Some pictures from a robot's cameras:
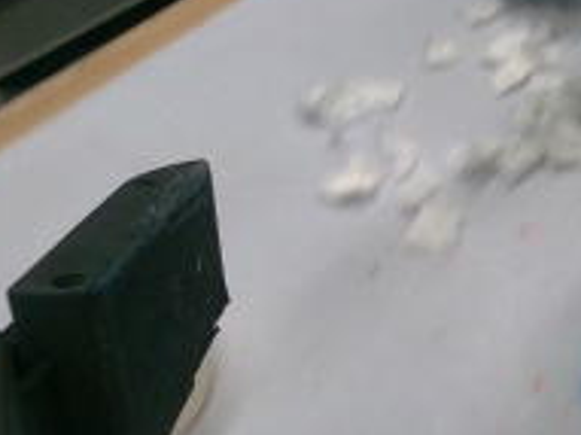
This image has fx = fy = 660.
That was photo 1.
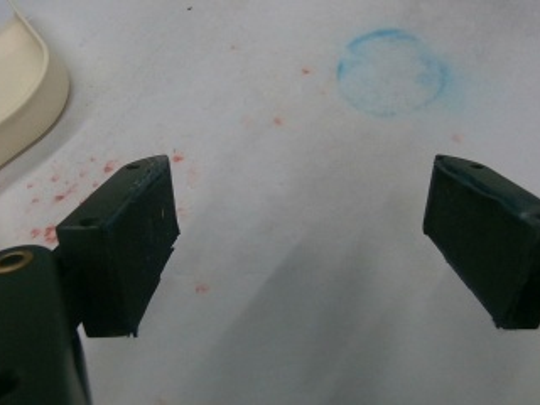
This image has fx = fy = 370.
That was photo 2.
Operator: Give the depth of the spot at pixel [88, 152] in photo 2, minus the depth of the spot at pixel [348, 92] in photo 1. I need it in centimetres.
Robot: -20.1
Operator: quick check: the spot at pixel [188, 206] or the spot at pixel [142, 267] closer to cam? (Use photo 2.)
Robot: spot at pixel [142, 267]
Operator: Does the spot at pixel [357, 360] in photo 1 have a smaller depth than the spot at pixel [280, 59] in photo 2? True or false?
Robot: False
